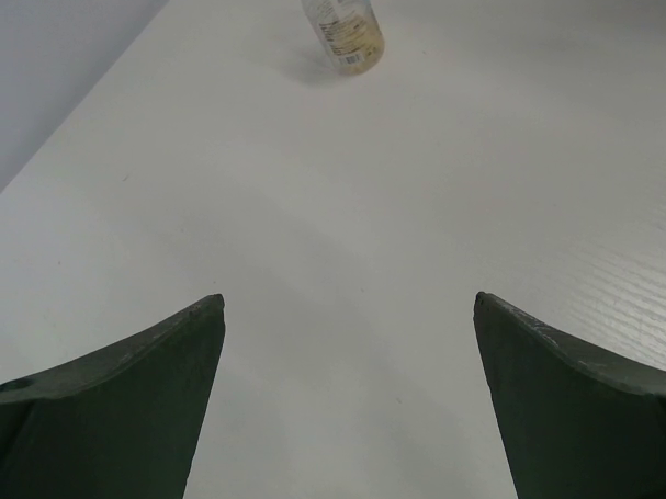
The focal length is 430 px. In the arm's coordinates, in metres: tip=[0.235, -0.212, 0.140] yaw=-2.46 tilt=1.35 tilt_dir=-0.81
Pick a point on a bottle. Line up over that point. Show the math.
Bottle: pixel (340, 14)
Going straight down, the gripper lands at: (428, 372)
Offset right in the image ≈ -0.033 m
Offset up in the image ≈ 0.258 m
Image right, in the arm's axes = (cos(yaw), sin(yaw)) = (cos(-2.46), sin(-2.46)) = (-0.777, -0.630)
Image up, in the arm's axes = (-sin(yaw), cos(yaw)) = (0.630, -0.777)
Move = offset right · image right + offset up · image up = -0.033 · (-0.777, -0.630) + 0.258 · (0.630, -0.777) = (0.188, -0.180) m
New position = tip + move = (0.235, -0.212) + (0.188, -0.180) = (0.423, -0.392) m
Distance to move = √(0.188² + (-0.180)²) = 0.260 m
Already lined up (within 0.02 m)? 0.260 ≥ 0.02, so no
